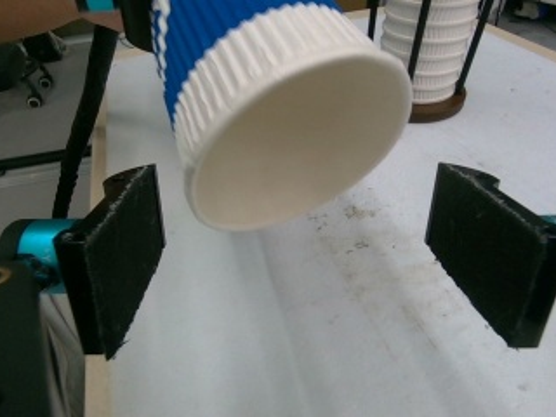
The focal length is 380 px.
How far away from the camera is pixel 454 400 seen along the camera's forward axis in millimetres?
180

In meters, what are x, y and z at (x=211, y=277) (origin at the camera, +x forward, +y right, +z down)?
(0.235, -0.042, 0.043)

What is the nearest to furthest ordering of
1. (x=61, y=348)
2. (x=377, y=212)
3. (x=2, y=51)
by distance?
(x=377, y=212) → (x=61, y=348) → (x=2, y=51)

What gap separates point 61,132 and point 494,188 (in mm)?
1711

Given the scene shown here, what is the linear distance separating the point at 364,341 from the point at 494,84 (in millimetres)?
348

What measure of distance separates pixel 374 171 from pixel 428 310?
0.13 metres

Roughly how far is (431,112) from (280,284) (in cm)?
23.1

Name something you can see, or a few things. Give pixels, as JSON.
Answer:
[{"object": "cup", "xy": [294, 131]}]

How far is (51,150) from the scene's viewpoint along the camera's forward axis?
1406 millimetres

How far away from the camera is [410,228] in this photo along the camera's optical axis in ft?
0.86

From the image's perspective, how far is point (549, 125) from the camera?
1.144ft

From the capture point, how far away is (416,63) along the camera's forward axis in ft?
1.08

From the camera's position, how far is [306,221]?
0.883 feet

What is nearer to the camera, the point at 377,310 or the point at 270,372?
the point at 270,372

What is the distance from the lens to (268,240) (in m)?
0.26

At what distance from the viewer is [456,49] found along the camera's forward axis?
333 mm

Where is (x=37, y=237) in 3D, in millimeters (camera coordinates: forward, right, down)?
(78, -51, 6)

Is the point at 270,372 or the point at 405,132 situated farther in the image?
the point at 405,132
